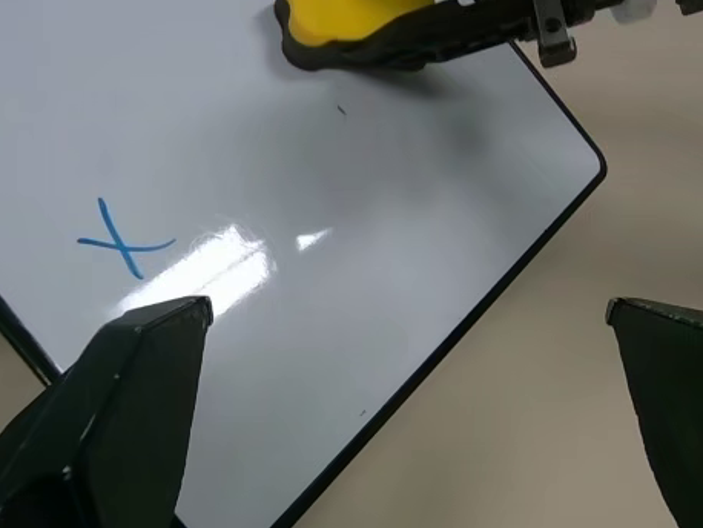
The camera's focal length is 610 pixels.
- Assess if the point at (640, 350) is at a larger distance from the camera than the point at (175, 59).
Options: Yes | No
- No
- What's the depth of the point at (521, 270) in this frame?
Options: 42.1 centimeters | 17.5 centimeters | 27.1 centimeters | 65.3 centimeters
- 27.1 centimeters
- Does the point at (100, 82) or the point at (31, 427) sit farther from the camera?
Options: the point at (31, 427) | the point at (100, 82)
- the point at (100, 82)
- Give me the range from the camera to the point at (112, 2).
Options: 21.8 centimeters | 11.2 centimeters | 42.7 centimeters | 5.7 centimeters
- 21.8 centimeters
- What's the camera's distance to the point at (327, 353)?
Options: 20.9 centimeters | 41.2 centimeters
- 20.9 centimeters
- Say how far the point at (31, 427) is from the point at (100, 82).
Options: 16.9 centimeters | 24.3 centimeters
- 16.9 centimeters
